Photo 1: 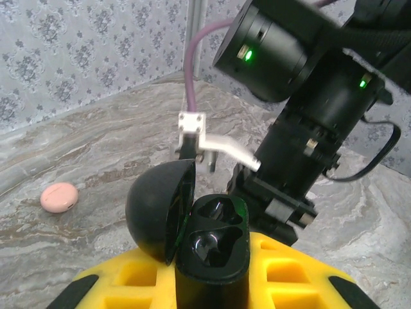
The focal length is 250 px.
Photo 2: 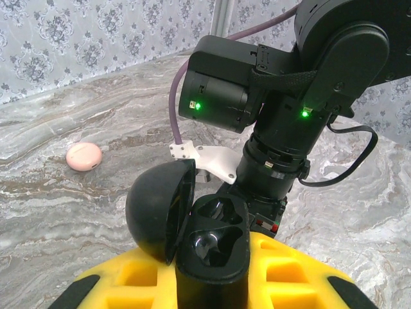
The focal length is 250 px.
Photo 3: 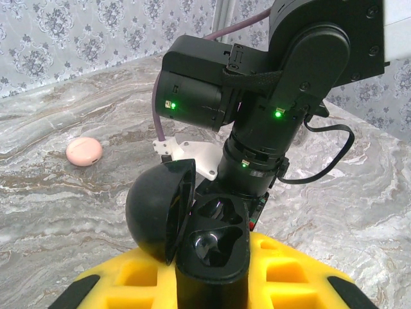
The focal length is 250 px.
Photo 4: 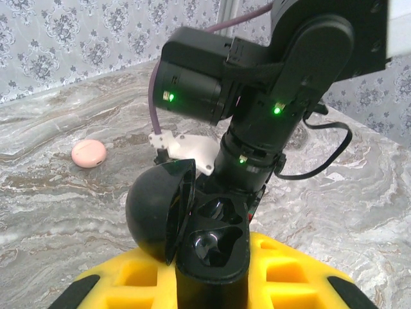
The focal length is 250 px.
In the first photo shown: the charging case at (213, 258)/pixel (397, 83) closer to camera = the charging case at (213, 258)
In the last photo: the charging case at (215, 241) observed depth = 3.0 in
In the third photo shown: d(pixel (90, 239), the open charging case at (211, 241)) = 10.9 in
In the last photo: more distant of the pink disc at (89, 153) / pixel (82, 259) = the pink disc at (89, 153)
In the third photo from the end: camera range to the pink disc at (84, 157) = 14.6 in
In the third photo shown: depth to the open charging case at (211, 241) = 2.9 in
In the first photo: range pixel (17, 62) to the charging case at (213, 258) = 21.9 in
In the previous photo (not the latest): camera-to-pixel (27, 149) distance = 14.8 in
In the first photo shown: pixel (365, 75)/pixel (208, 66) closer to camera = pixel (365, 75)
